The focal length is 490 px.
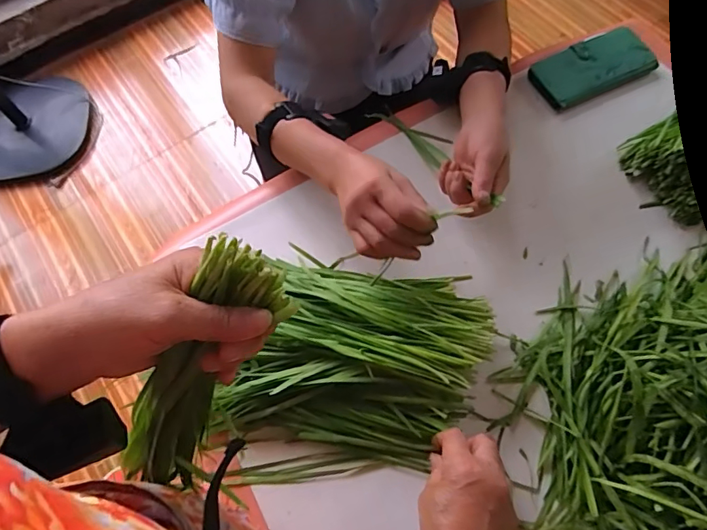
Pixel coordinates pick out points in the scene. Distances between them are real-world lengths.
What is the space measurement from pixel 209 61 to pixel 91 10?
418 millimetres

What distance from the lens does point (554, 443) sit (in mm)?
479

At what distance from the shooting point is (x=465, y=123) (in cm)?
58.3

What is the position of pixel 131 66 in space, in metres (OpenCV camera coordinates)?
(-0.746, -0.669, 1.646)

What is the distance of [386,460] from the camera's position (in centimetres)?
48.5

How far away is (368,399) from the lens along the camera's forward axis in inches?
18.99

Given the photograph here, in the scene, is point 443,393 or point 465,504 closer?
point 465,504

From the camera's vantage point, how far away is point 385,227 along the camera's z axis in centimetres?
45.2

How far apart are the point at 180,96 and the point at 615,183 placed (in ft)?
4.878

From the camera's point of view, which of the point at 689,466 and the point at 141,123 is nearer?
the point at 689,466

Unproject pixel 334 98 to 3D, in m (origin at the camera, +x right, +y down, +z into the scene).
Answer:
(-0.032, -0.284, 0.832)

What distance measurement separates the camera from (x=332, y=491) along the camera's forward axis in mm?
483

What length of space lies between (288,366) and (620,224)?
42.8 cm

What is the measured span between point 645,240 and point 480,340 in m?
0.272

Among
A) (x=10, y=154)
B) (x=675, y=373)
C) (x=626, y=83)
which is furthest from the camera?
(x=10, y=154)

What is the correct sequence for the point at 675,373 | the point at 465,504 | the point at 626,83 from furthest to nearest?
the point at 626,83 → the point at 675,373 → the point at 465,504

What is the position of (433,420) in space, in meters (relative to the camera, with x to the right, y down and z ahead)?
(0.078, 0.153, 0.482)

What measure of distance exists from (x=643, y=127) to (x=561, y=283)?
0.272 meters

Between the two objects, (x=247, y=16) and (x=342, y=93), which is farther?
(x=342, y=93)

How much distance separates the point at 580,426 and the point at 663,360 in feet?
0.316

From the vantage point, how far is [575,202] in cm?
60.4

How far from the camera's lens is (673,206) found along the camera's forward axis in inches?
23.16

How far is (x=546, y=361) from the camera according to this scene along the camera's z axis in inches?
20.32
